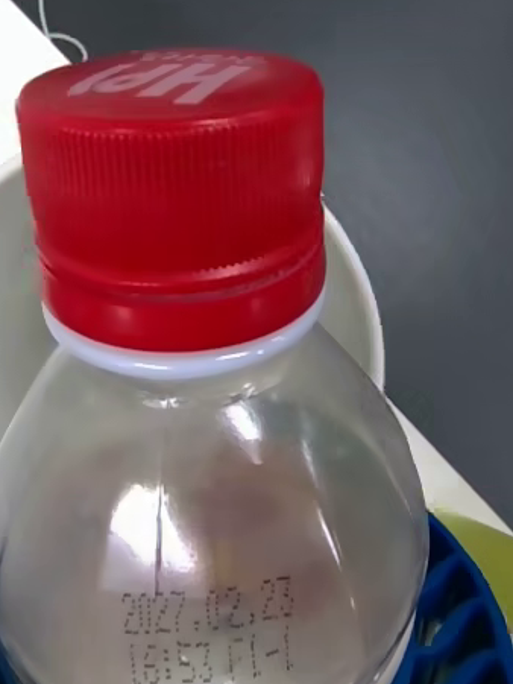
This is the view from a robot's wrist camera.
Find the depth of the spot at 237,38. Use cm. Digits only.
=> 124
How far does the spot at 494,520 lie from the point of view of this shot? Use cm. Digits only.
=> 51
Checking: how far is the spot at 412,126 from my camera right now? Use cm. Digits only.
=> 126
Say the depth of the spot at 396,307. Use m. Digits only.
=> 1.26
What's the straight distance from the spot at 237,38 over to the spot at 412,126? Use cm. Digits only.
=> 42
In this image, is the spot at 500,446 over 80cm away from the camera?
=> yes
